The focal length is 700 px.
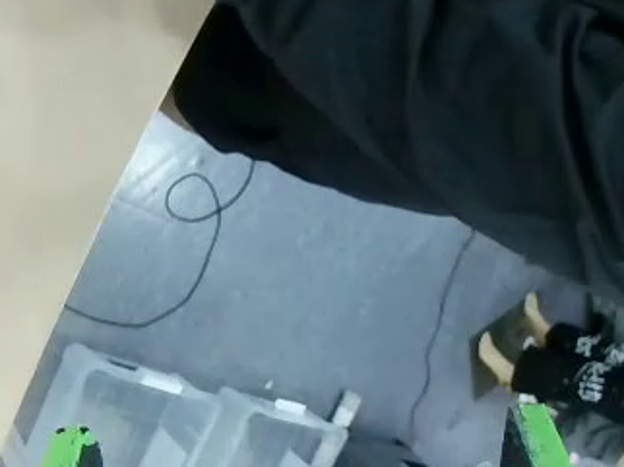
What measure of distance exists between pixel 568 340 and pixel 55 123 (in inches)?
79.48

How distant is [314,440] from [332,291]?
0.424 m

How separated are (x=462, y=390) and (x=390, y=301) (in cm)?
54.3

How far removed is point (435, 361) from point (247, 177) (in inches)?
36.49

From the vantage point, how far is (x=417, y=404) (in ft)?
7.199

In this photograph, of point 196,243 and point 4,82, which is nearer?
point 4,82

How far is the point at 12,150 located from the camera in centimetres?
49.7

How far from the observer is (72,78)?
50.9 centimetres

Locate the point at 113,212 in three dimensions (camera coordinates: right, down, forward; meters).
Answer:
(-0.429, -0.049, 1.491)

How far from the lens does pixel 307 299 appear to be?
6.012 feet

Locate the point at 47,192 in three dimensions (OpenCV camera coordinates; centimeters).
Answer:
(-20.4, -3.3, 52.1)

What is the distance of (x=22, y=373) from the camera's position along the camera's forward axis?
54.3 centimetres

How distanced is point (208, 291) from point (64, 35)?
1.203 m

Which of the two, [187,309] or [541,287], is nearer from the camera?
[187,309]

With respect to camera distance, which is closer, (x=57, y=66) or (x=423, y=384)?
(x=57, y=66)

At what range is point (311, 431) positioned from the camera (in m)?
1.890

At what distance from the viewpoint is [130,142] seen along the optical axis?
55.1cm

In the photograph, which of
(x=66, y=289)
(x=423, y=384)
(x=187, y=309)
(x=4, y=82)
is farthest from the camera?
(x=423, y=384)

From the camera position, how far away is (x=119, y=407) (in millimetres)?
1562

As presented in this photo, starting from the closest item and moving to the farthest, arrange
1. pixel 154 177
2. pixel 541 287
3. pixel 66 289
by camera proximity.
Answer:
pixel 66 289 < pixel 154 177 < pixel 541 287

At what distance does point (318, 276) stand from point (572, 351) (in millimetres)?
897

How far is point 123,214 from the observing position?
4.927ft

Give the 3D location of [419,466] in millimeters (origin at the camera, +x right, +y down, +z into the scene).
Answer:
(332, 707, 2066)
